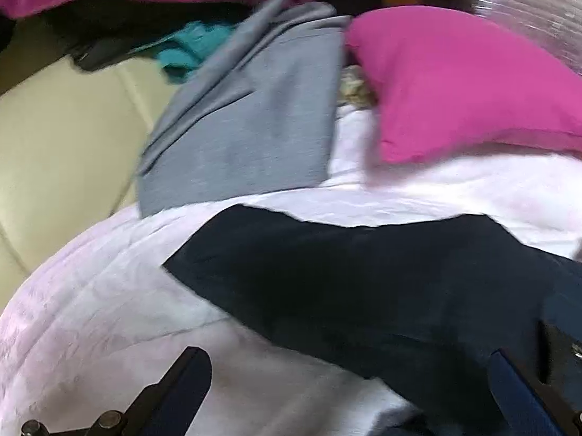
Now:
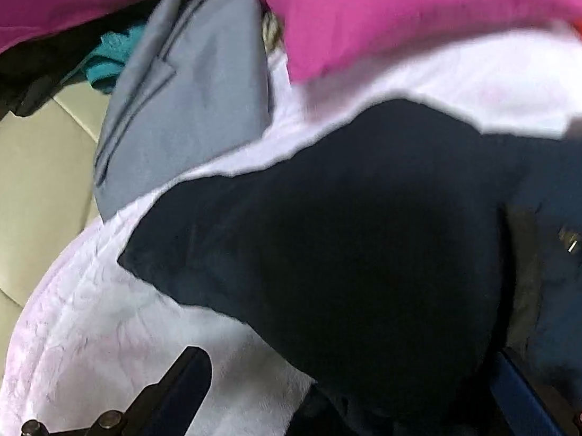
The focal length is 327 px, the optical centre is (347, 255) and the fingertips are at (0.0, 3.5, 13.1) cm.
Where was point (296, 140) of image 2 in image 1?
[361, 204]
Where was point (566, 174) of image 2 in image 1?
[577, 296]
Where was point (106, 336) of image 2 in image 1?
[147, 341]
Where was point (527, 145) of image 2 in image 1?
[555, 267]
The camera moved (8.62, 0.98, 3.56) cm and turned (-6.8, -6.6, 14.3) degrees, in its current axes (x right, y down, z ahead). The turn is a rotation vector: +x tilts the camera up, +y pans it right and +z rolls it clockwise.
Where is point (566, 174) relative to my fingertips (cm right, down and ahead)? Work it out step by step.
Match in image 1: (577, 296)
Lens distortion: too large to triangulate
Estimated depth ≈ 18.3 cm
Right of the camera ≈ 15.1 cm
Down from the camera ≈ -5.6 cm
Offset = (right, down, depth) - fingertips = (15.1, -5.6, 18.3) - (0.0, 3.5, 13.1) = (15.1, -9.1, 5.2) cm
Between the fingers? no
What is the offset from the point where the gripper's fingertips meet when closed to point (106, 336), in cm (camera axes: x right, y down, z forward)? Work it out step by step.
Match in image 1: (147, 341)
Lens distortion: too large to triangulate
Estimated depth ≈ 21.6 cm
Right of the camera ≈ -20.5 cm
Down from the camera ≈ 6.9 cm
Offset = (right, down, depth) - fingertips = (-20.5, 6.9, 21.6) - (0.0, 3.5, 13.1) = (-20.5, 3.4, 8.5) cm
Between the fingers? no
